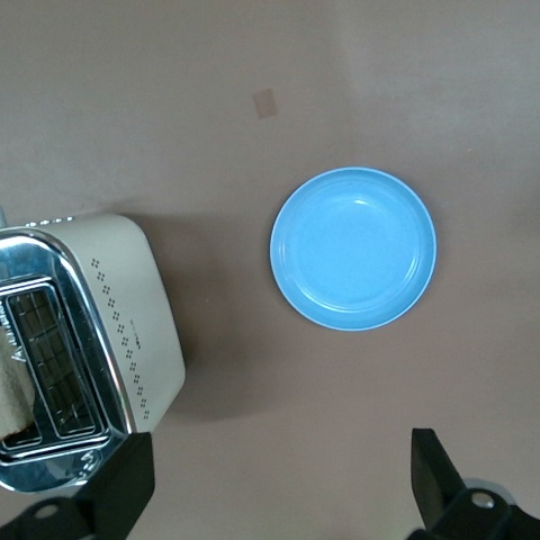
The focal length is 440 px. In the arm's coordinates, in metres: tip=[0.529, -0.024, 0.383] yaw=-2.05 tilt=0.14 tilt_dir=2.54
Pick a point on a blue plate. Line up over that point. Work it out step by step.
Blue plate: at (352, 246)
Going straight down, the gripper lands at: (309, 254)
Error right in the image ≈ 0.053 m
Error up in the image ≈ 0.009 m
Image right, in the arm's axes = (cos(yaw), sin(yaw)) = (cos(-2.05), sin(-2.05)) = (-0.461, -0.887)
Image up, in the arm's axes = (-sin(yaw), cos(yaw)) = (0.887, -0.461)
Move = error right × image right + error up × image up = 0.053 × (-0.461, -0.887) + 0.009 × (0.887, -0.461) = (-0.016, -0.051) m
New position = tip + move = (0.529, -0.024) + (-0.016, -0.051) = (0.513, -0.075) m
Distance to move = √((-0.016)² + (-0.051)²) = 0.053 m
Lined up to begin with (within 0.02 m)? 0.053 ≥ 0.02, so no
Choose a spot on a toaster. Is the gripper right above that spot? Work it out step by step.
Toaster: at (73, 287)
Going straight down, the gripper lands at: (309, 254)
Error right in the image ≈ -0.197 m
Error up in the image ≈ 0.008 m, ignoring height (the point only appears below the landing spot because of the viewpoint)
Image right, in the arm's axes = (cos(yaw), sin(yaw)) = (cos(-2.05), sin(-2.05)) = (-0.461, -0.887)
Image up, in the arm's axes = (-sin(yaw), cos(yaw)) = (0.887, -0.461)
Move = error right × image right + error up × image up = -0.197 × (-0.461, -0.887) + 0.008 × (0.887, -0.461) = (0.098, 0.171) m
New position = tip + move = (0.529, -0.024) + (0.098, 0.171) = (0.627, 0.147) m
Distance to move = √(0.098² + 0.171²) = 0.197 m
Lined up (within 0.02 m)? 0.197 ≥ 0.02, so no
